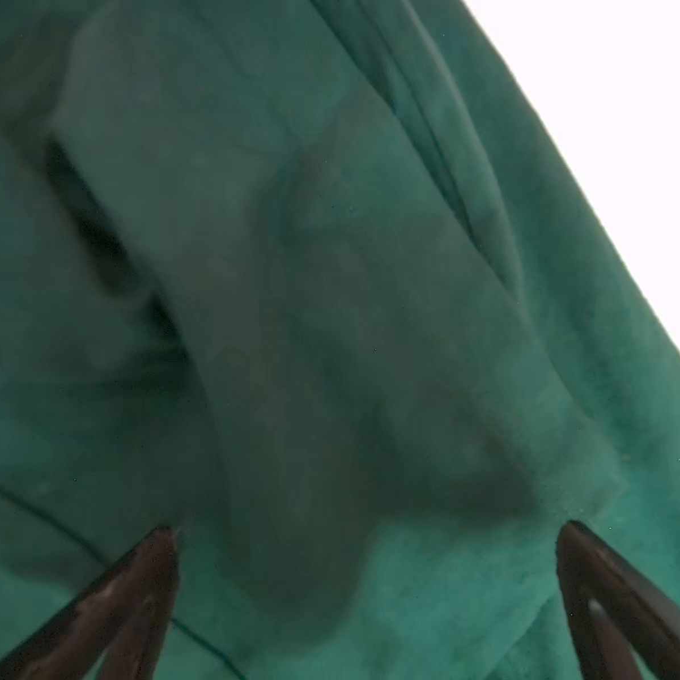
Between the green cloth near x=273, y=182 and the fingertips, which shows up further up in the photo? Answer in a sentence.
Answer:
In the photo, the green cloth near x=273, y=182 appears further up.
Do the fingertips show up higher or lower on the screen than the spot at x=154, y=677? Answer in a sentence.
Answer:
The fingertips are higher in the picture.
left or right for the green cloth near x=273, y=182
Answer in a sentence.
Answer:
I'm going with left.
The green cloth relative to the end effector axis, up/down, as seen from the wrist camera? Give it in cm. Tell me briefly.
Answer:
Should be 7.5 centimeters up.
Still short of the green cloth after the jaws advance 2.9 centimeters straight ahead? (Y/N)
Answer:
Y.
